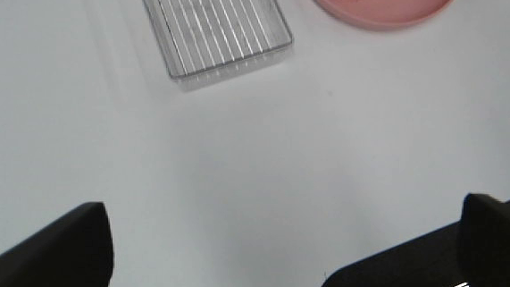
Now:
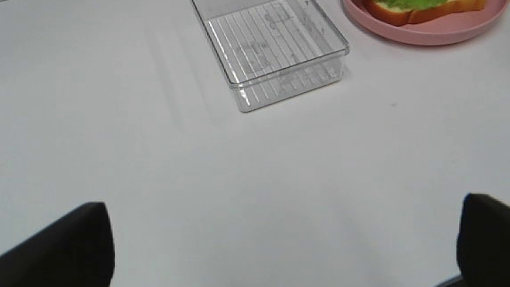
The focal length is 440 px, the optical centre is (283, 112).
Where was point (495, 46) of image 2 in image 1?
[436, 33]
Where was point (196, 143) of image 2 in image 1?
[135, 126]
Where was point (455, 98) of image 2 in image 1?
[388, 93]
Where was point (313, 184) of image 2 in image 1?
[246, 179]
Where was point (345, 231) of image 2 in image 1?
[271, 227]
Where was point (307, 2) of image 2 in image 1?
out of view
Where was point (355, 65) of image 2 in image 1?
[300, 44]
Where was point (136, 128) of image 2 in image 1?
[70, 103]
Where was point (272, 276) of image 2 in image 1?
[205, 267]
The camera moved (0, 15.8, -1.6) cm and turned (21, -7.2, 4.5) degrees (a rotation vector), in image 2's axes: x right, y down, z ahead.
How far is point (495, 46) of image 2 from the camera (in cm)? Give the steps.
Same point in image 1: (436, 33)
Lens distortion: small
Corrected for the turn = (436, 33) rotated by (-21, 7.2, -4.5) degrees = (500, 181)
Disparity in y = 181 - 46 = 135 px
Pixels from centre = 181 - 112 = 69 px
Depth = (focal length × move down - pixels from centre × move ahead) / disparity = (440 × 15.8 - 69 × (-1.6)) / 135 = (6952 - (-110.4)) / 135 = 7062.4 / 135 = 52.3 cm
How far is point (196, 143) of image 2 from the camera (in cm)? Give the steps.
Same point in image 1: (135, 126)
Lens distortion: small
Corrected for the turn = (135, 126) rotated by (-21, 7.2, -4.5) degrees = (193, 304)
Disparity in y = 304 - 143 = 161 px
Pixels from centre = 304 - 112 = 192 px
Depth = (focal length × move down - pixels from centre × move ahead) / disparity = (440 × 15.8 - 192 × (-1.6)) / 161 = (6952 - (-307.2)) / 161 = 7259.2 / 161 = 45.1 cm
